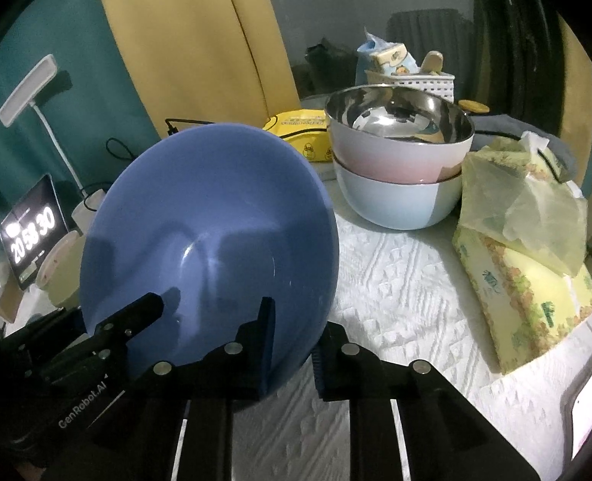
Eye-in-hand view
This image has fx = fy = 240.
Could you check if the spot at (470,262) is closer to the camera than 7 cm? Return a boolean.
false

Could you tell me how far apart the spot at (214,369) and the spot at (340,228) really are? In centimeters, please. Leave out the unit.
17.5

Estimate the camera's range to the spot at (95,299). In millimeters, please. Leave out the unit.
110

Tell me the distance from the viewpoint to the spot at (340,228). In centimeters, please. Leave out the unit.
21.7

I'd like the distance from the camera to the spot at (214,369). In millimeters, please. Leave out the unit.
64

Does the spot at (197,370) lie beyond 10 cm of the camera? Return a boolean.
false

